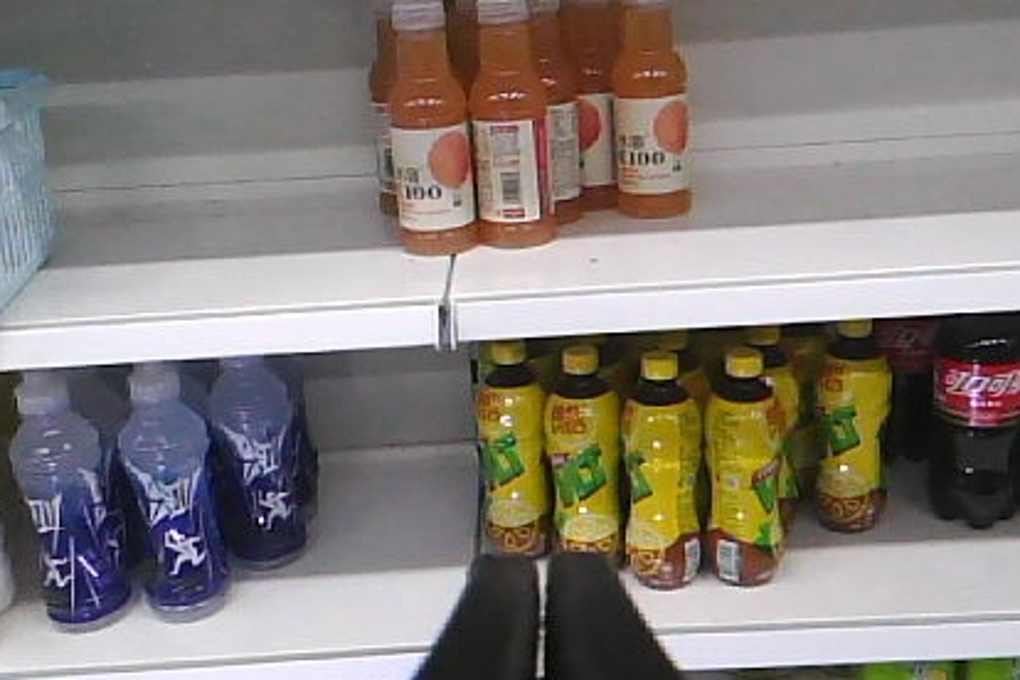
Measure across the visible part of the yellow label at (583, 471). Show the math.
True size ~ 5.5 cm
Edges: (553, 471), (617, 471)
Size in pixels = 617 - 553 = 64 px
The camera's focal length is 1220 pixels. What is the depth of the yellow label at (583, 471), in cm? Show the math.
Distance = focal length * true size / size in pixels = 1220 * 5.5 / 64 = 104.8 cm
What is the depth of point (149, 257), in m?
1.034
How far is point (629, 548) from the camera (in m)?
1.050
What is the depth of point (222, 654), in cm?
101.0
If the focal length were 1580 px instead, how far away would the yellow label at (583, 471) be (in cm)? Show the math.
Distance = focal length * true size / size in pixels = 1580 * 5.5 / 64 = 135.8 cm
